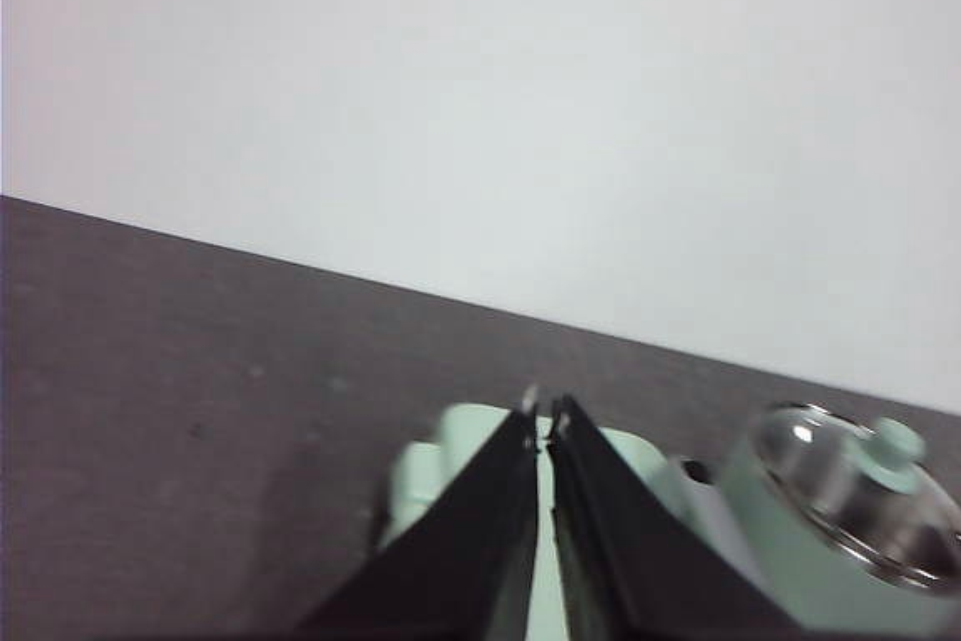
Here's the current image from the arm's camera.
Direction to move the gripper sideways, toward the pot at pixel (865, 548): right.
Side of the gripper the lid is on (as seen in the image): right
